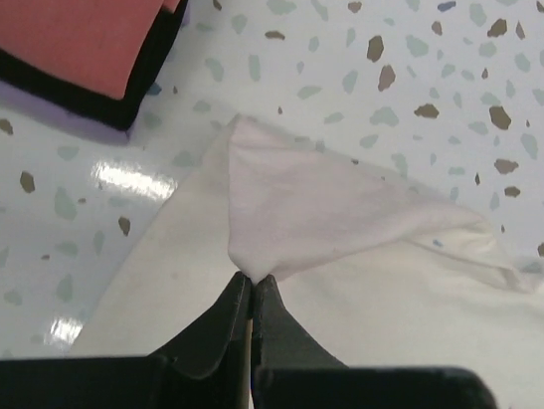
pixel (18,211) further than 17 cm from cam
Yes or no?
yes
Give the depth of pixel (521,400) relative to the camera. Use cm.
The camera sees pixel (521,400) at a depth of 28.7 cm.
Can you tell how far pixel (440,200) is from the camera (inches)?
Pixel (440,200) is at a depth of 11.1 in.
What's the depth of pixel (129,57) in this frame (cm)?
Measured from the camera, pixel (129,57) is 19.4 cm away.
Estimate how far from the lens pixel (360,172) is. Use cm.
In this image, the depth of pixel (360,172) is roughly 27.6 cm.
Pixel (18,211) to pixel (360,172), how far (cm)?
The real-world distance between pixel (18,211) and pixel (360,172) is approximately 22.7 cm.
